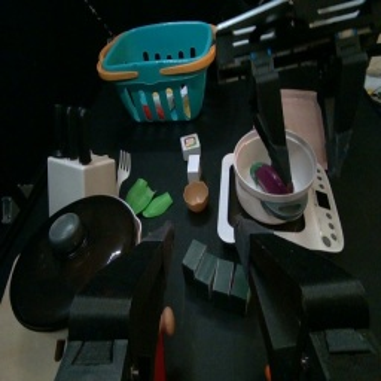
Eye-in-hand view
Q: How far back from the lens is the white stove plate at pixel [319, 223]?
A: 329mm
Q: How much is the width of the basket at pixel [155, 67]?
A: 226mm
